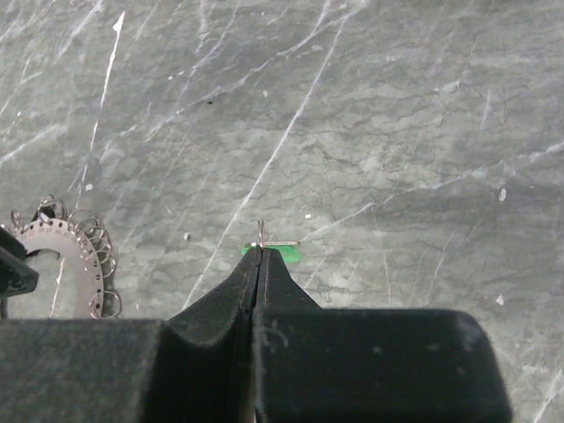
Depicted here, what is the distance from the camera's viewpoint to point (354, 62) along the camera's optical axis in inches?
11.54

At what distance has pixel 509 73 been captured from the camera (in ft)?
0.857

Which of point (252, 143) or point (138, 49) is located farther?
point (138, 49)

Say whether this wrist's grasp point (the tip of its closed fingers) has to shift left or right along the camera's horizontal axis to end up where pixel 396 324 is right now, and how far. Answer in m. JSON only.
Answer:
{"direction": "right", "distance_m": 0.017}

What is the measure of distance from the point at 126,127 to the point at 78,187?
69mm

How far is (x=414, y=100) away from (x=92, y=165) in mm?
279

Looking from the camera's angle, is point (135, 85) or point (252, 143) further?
point (135, 85)

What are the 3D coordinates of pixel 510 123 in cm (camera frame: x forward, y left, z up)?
(25.5, -15.3, 5.9)

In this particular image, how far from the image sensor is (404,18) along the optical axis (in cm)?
28.9

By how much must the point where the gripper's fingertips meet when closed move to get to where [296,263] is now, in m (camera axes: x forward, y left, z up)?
(0.126, -0.017, -0.020)

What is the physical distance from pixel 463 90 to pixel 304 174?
0.126 metres

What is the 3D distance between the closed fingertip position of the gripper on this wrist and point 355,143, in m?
0.160

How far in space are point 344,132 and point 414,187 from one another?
65 millimetres

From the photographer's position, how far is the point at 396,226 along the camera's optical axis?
0.262 metres

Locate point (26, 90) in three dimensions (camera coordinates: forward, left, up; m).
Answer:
(0.384, 0.261, 0.124)

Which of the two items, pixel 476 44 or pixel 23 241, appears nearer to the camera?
pixel 476 44

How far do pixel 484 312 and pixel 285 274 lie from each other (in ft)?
0.601

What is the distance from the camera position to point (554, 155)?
9.60 inches

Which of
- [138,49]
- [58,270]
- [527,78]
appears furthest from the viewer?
[138,49]

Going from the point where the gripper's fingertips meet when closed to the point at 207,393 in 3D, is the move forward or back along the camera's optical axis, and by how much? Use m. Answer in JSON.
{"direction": "back", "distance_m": 0.097}

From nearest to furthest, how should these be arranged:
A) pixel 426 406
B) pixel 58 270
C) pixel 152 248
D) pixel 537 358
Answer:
pixel 426 406 < pixel 537 358 < pixel 152 248 < pixel 58 270

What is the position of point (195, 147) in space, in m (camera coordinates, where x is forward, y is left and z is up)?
(0.317, 0.072, 0.053)

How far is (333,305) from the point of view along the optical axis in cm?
26.3

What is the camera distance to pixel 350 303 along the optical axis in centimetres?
26.0

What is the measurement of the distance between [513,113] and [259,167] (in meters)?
0.181

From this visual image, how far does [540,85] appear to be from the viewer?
10.01 inches

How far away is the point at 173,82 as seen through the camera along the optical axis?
33.6 centimetres
